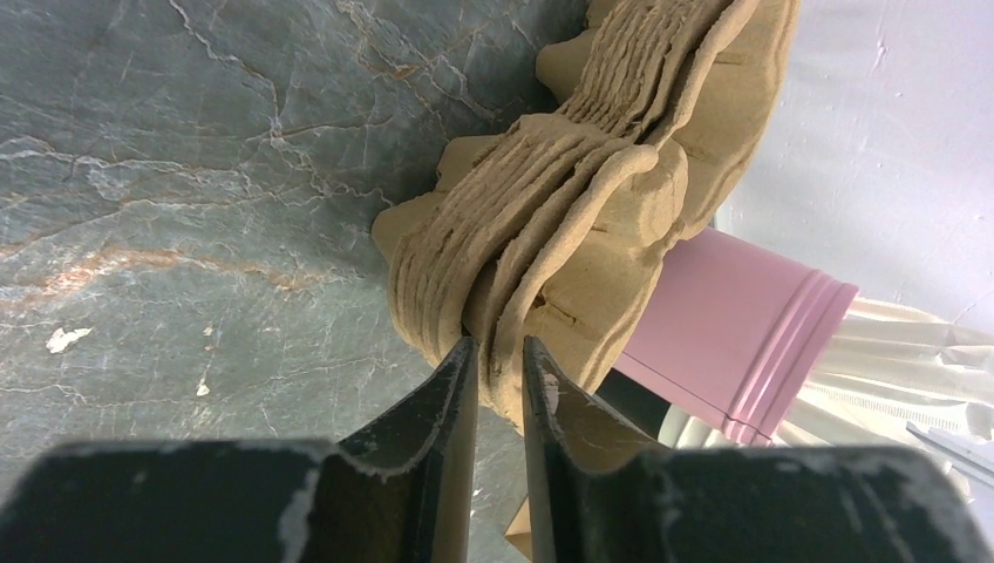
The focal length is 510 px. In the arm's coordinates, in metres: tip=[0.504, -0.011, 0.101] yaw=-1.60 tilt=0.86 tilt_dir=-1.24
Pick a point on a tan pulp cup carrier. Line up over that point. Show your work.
Tan pulp cup carrier: pixel (526, 249)
Where the gripper would land: (452, 318)
Gap right in the image ≈ 0.020 m
Gap up in the image ≈ 0.021 m
Image right, in the arm's axes = (cos(yaw), sin(yaw)) = (cos(-1.60), sin(-1.60)) = (-0.029, -1.000)
Image up, in the arm's axes = (-sin(yaw), cos(yaw)) = (1.000, -0.029)
Move = gap right × image right + gap up × image up = 0.020 × (-0.029, -1.000) + 0.021 × (1.000, -0.029) = (0.020, -0.021) m
Target = tip + move = (0.504, -0.011) + (0.020, -0.021) = (0.524, -0.032) m
Distance to move = √(0.020² + (-0.021)²) = 0.029 m
Lined up before the move (within 0.02 m)? 0.029 ≥ 0.02, so no
